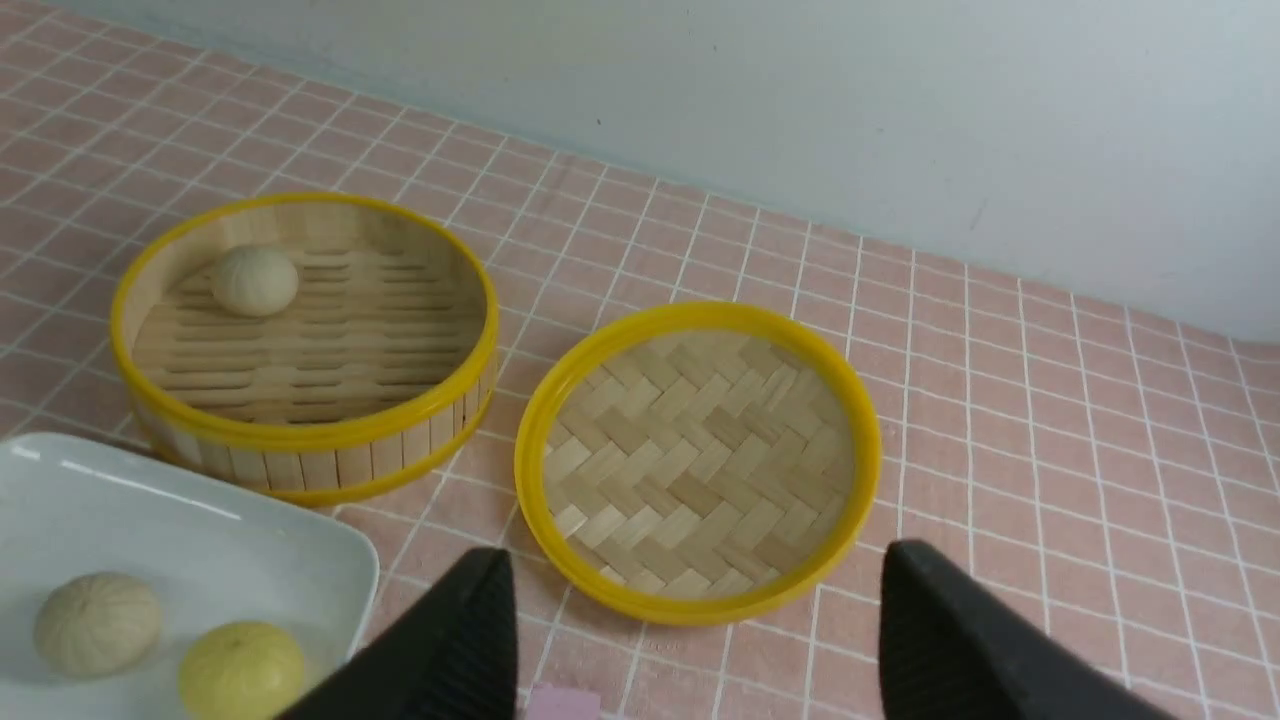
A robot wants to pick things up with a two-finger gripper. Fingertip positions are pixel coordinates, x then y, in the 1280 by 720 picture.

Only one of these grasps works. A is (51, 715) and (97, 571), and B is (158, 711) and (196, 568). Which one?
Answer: A

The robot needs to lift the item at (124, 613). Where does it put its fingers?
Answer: [[24, 679], [181, 597]]

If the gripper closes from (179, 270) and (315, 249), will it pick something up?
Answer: No

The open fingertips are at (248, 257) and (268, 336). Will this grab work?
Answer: Yes

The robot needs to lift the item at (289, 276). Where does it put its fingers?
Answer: [[197, 303], [316, 287]]

